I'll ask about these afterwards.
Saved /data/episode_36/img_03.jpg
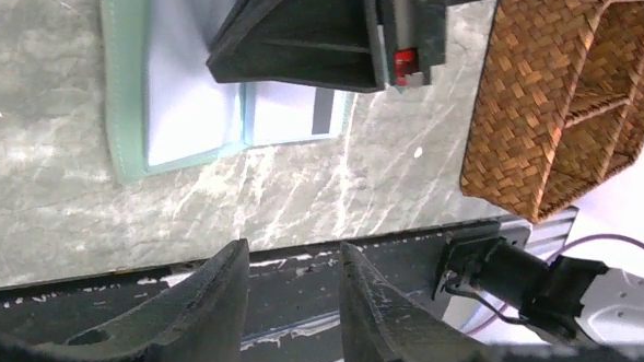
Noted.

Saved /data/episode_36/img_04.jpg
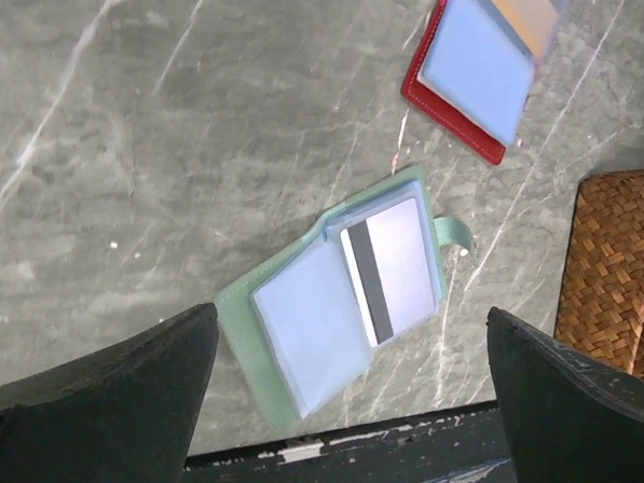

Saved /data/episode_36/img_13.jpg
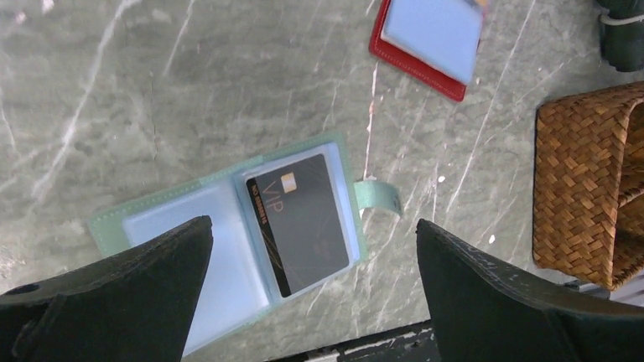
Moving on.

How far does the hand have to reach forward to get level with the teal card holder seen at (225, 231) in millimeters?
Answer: 34 mm
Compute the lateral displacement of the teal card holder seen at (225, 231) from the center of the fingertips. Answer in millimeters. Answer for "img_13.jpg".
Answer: 56 mm left
